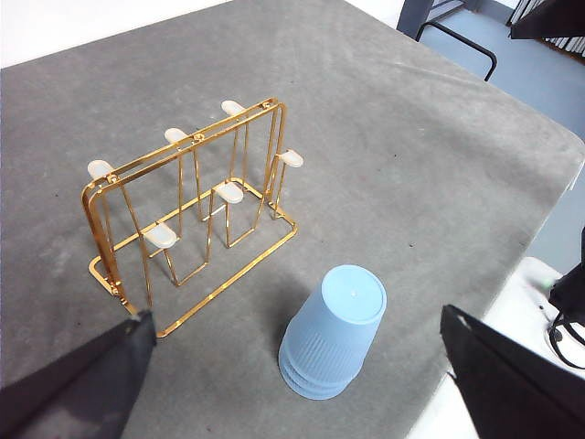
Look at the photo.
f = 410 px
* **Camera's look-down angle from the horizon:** 50 deg
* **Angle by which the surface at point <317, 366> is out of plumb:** 5 deg
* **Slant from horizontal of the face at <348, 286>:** 1 deg
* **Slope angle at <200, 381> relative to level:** 0 deg
